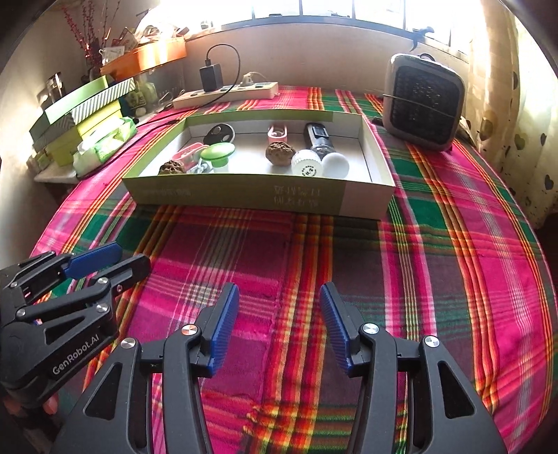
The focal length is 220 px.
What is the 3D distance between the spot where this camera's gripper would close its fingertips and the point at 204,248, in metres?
0.065

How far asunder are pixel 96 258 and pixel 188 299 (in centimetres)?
8.4

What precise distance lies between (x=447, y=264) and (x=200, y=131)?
12.94 inches

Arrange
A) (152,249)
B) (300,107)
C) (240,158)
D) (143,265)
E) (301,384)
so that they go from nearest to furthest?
(301,384), (143,265), (152,249), (240,158), (300,107)

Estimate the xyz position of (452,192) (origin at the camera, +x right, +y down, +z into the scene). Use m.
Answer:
(0.198, -0.046, 0.180)

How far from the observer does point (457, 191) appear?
0.602ft

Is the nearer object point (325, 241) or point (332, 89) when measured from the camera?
point (325, 241)

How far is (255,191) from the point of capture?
15.6 cm

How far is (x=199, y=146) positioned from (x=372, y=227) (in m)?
0.208

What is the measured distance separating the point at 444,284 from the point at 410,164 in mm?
158

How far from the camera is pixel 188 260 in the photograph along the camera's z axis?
147mm

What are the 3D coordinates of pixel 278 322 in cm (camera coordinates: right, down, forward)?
(0.0, 5.1, 11.7)

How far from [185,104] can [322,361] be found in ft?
1.818

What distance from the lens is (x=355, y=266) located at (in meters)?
0.137

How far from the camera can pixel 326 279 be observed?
0.436 ft

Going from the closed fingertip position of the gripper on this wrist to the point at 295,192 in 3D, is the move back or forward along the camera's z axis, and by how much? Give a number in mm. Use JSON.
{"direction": "forward", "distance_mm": 22}

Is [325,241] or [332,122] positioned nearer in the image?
[325,241]

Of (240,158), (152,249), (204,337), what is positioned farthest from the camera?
(240,158)

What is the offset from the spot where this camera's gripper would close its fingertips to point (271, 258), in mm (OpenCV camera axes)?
(-5, -20, 15)

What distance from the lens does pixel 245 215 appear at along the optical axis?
17.0cm

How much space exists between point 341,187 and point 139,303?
16.5 cm

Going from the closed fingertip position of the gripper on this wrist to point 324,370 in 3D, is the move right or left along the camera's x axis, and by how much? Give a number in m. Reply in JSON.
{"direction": "right", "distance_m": 0.024}

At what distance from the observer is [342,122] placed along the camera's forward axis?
233 mm

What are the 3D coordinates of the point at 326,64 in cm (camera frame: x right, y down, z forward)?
(13.3, -45.8, 43.5)

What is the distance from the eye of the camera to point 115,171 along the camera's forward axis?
25.3 cm

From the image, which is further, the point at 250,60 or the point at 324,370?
the point at 250,60

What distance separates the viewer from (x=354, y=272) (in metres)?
0.134
